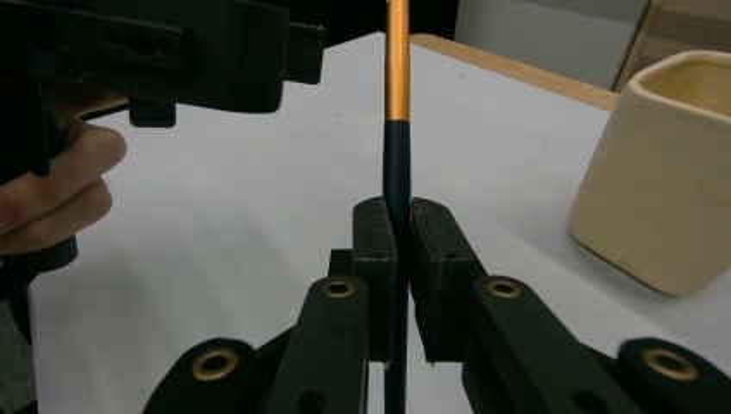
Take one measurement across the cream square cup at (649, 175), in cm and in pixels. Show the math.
Actual size ≈ 12.0 cm
Endpoints: (649, 68), (649, 285)
Size in pixels = 285 − 68 = 217 px
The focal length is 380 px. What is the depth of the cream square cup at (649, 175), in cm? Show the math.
Distance from the camera = focal length × actual size ÷ size in pixels = 380 × 12.0 ÷ 217 = 21.0 cm
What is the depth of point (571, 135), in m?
0.35
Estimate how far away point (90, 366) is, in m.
0.20
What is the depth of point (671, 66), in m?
0.20
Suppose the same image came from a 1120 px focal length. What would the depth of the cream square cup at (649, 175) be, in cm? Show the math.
Distance from the camera = focal length × actual size ÷ size in pixels = 1120 × 12.0 ÷ 217 = 61.9 cm
